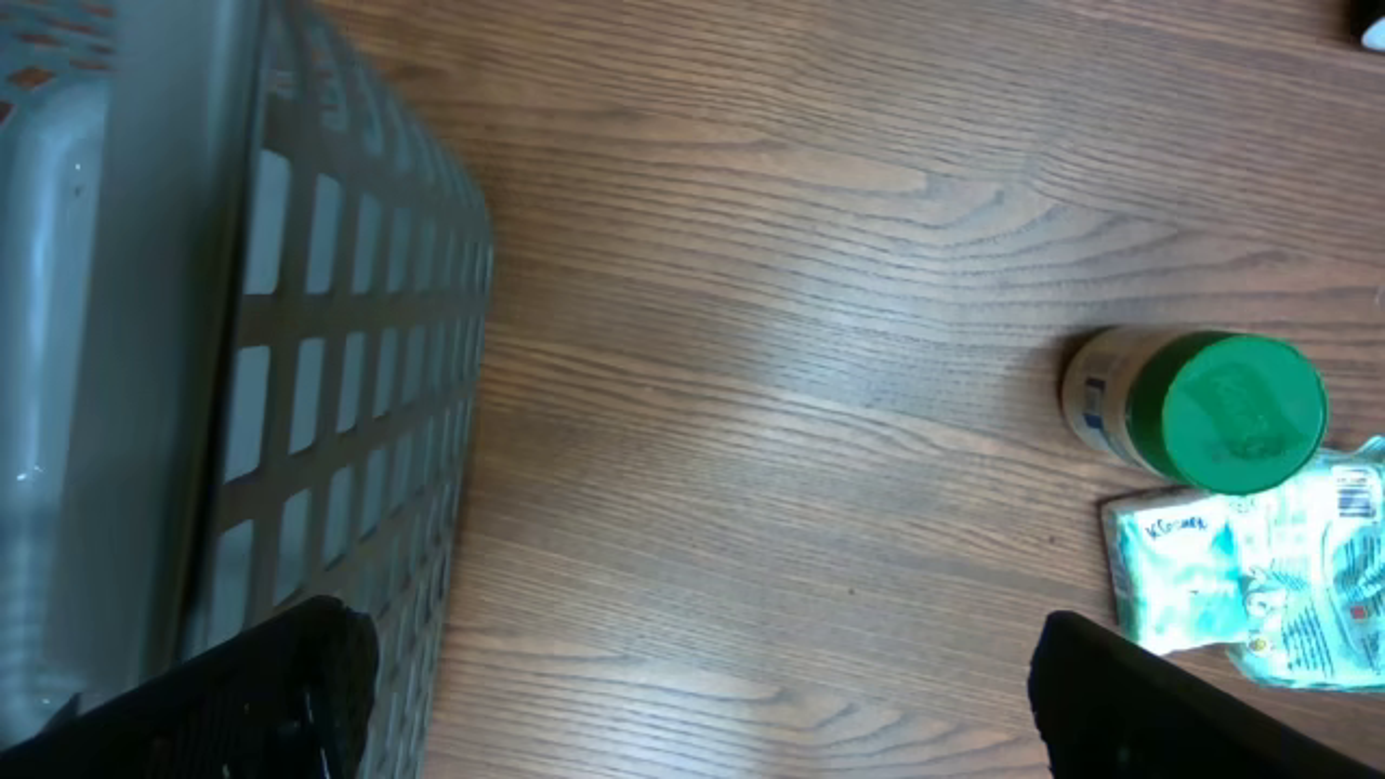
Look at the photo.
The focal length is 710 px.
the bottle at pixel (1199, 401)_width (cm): 6
